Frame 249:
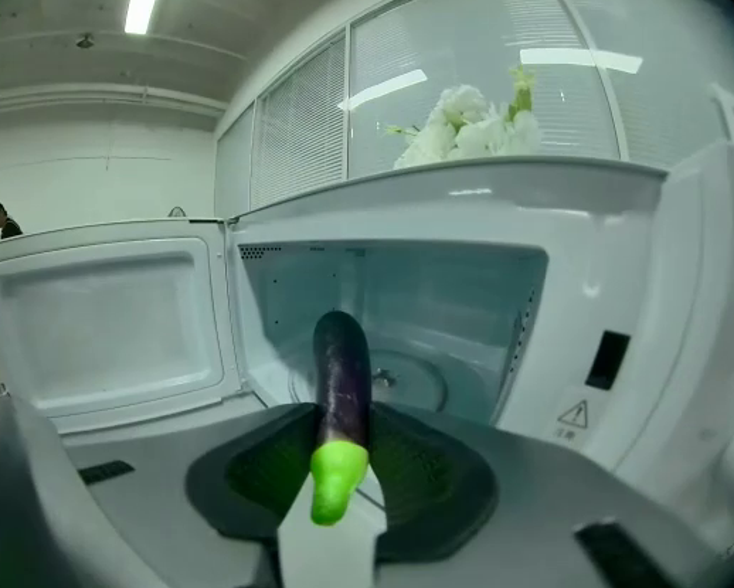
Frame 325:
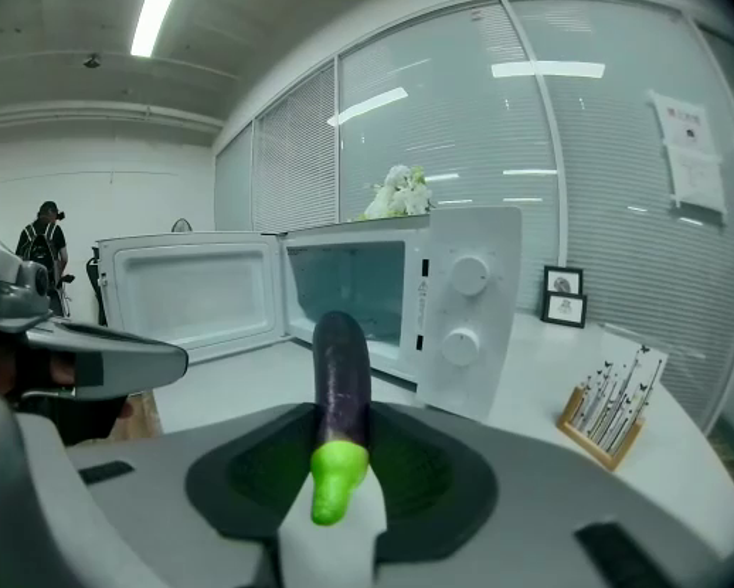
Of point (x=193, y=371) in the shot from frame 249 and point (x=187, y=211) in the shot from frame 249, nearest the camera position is point (x=193, y=371) in the shot from frame 249.
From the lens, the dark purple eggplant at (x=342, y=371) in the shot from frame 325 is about 12 cm away.
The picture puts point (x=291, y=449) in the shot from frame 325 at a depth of 8 cm.
